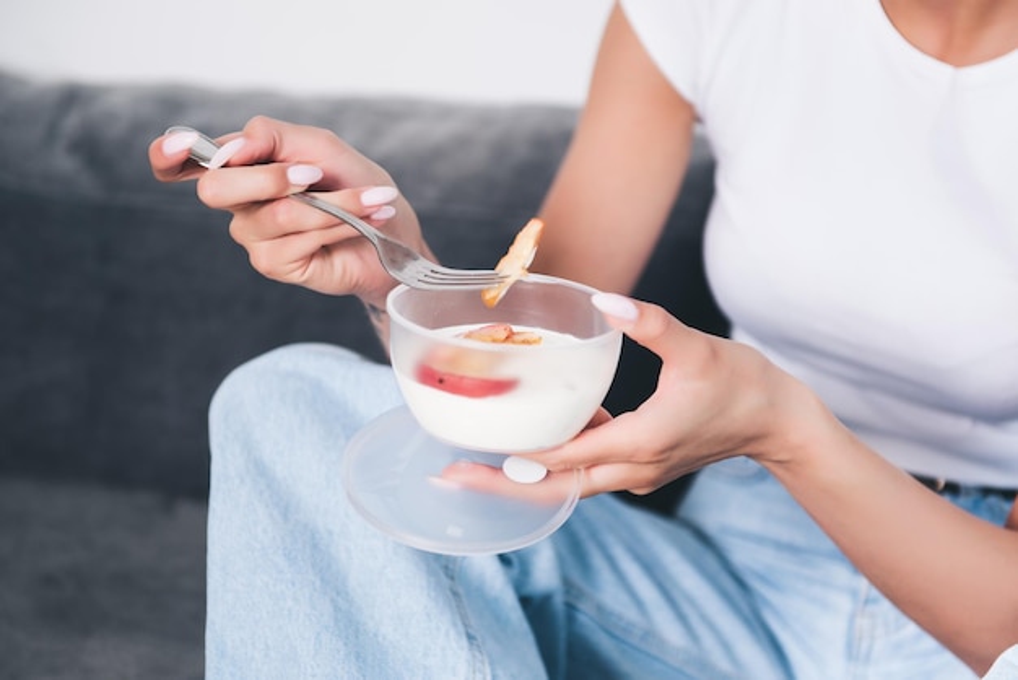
Report the depth value at the fork @ (x=381, y=243). Use cm. about 79.8 cm
The surface at (x=659, y=38) farther than the surface at (x=485, y=405) by? Use cm. about 24.9 cm
Tell me the distance between the camera and the fruit slice @ (x=464, y=383). Use cm. about 70.7 cm
Say how far the fruit slice @ (x=464, y=383) is from the fork @ (x=381, y=243). Use cm. about 12.3 cm
Estimate the distance from the camera to the peach slice @ (x=516, y=261). Use cm. about 79.7 cm
Can you tell if the surface at (x=247, y=508) is more than 50 cm away from the camera? Answer yes or no. yes
